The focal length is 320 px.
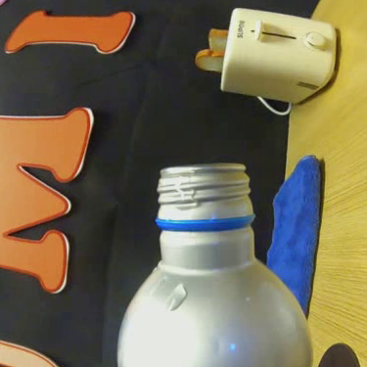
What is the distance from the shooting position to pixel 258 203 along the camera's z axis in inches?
21.48

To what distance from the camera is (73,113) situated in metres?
0.569

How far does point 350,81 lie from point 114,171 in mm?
403

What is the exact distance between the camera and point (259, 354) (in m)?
0.069

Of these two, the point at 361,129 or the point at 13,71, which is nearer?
the point at 361,129

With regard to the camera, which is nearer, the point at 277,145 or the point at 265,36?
the point at 265,36

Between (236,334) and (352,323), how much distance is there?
0.211 meters

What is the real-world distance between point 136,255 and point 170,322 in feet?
1.472

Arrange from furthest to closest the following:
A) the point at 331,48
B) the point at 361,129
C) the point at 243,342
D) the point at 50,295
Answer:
the point at 50,295 → the point at 331,48 → the point at 361,129 → the point at 243,342

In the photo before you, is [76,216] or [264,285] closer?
[264,285]

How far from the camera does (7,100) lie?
1.922 feet

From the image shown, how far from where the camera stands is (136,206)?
53.1cm

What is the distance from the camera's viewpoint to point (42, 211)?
1.701 feet

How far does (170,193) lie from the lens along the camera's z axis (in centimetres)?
9.2

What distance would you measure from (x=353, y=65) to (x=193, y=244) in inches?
14.32

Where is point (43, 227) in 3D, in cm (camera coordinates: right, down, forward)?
(-25.0, 7.7, 51.4)

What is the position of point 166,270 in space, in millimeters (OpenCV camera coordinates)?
(-6, 29, 90)

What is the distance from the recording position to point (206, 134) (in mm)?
578

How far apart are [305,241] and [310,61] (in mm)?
270

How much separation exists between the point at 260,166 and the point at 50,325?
20.17 inches

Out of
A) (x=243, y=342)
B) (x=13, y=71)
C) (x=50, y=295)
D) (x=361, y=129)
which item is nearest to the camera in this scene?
(x=243, y=342)

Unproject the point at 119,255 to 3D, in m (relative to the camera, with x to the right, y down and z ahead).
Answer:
(-0.111, 0.135, 0.508)

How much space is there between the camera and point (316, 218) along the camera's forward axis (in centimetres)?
34.9
